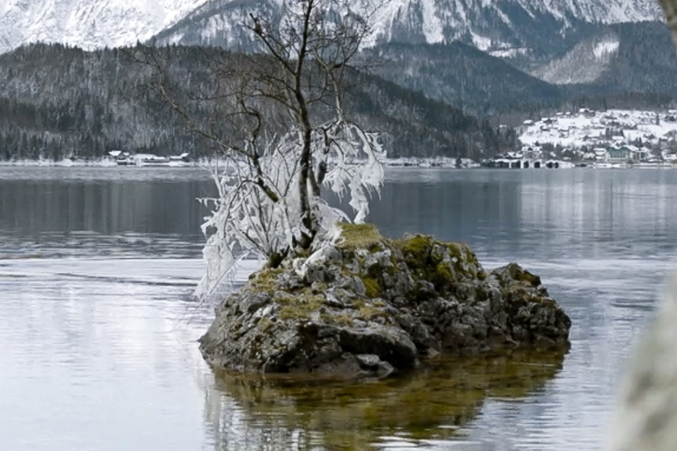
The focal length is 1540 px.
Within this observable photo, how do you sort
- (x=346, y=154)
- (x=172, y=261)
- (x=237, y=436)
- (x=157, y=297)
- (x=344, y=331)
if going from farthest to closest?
(x=172, y=261) > (x=157, y=297) > (x=346, y=154) > (x=344, y=331) > (x=237, y=436)

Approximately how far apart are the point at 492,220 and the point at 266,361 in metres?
55.4

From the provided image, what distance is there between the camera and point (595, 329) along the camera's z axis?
32.3 m

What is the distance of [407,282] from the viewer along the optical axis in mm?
28037

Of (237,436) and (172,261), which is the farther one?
(172,261)

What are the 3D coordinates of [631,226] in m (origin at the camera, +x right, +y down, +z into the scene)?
(14.17, 0.04, 75.56)

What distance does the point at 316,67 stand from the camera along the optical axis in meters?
38.4

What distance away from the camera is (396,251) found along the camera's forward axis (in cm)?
2809

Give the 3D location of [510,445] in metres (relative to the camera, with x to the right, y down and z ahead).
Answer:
(2.16, 2.76, 19.45)

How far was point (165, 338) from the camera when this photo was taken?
29643 mm

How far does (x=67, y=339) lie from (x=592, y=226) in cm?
4956

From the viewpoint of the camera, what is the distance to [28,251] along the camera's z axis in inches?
2029

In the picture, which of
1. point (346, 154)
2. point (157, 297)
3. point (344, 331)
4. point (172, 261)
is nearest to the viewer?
point (344, 331)

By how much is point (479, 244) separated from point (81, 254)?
52.4 ft

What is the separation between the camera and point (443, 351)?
27.9 metres

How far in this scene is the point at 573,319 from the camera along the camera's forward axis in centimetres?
3434

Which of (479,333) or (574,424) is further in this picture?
(479,333)

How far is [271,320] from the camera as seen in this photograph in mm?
25855

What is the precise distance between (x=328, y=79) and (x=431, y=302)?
199 inches

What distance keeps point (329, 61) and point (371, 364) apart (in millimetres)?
10761

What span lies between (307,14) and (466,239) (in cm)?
3255

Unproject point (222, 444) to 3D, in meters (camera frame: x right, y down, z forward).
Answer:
(-1.46, 2.75, 19.26)
